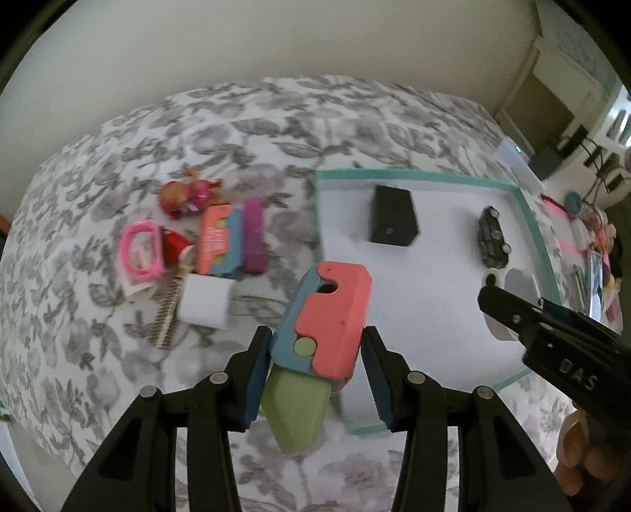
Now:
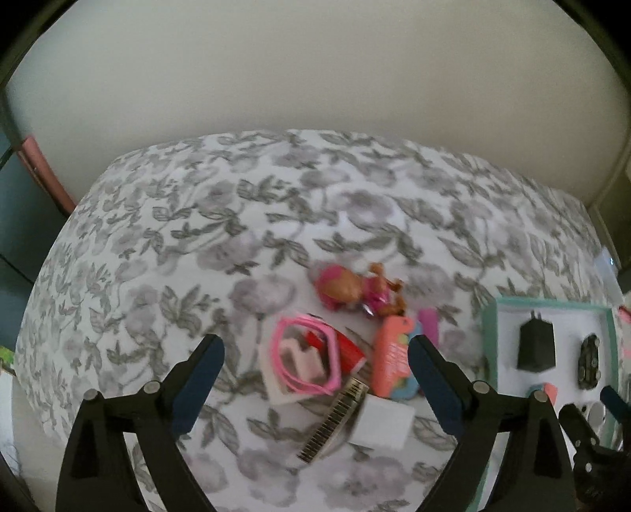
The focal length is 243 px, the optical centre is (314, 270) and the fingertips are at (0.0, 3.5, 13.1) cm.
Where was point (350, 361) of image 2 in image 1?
[177, 250]
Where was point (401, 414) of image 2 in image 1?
[218, 286]
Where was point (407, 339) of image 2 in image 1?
[226, 222]
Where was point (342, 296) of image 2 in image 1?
[169, 201]
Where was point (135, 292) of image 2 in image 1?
[56, 259]
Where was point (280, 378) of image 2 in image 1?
[128, 274]
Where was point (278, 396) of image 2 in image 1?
[129, 289]
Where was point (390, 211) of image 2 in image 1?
[228, 133]
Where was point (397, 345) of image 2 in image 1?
[214, 228]
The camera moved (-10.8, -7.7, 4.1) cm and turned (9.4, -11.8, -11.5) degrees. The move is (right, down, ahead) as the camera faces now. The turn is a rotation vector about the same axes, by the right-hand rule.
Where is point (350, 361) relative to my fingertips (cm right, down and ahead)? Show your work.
In image 1: (177, 250)
Lens distortion: too large to triangulate
Depth ≈ 18.2 cm
Right of the camera ≈ 2.8 cm
Down from the camera ≈ 7.2 cm
Offset = (right, down, depth) - fingertips = (2.8, 7.2, 18.2) - (0.0, 3.5, 13.1) = (2.8, 3.7, 5.1) cm
Would closing now pinch that exact spot? no
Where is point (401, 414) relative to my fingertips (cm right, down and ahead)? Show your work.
In image 1: (218, 286)
Lens distortion: too large to triangulate
Depth ≈ 15.1 cm
Right of the camera ≈ 6.5 cm
Down from the camera ≈ 10.8 cm
Offset = (right, down, depth) - fingertips = (6.5, 10.8, 15.1) - (0.0, 3.5, 13.1) = (6.5, 7.3, 2.0) cm
Would closing now pinch that exact spot? no
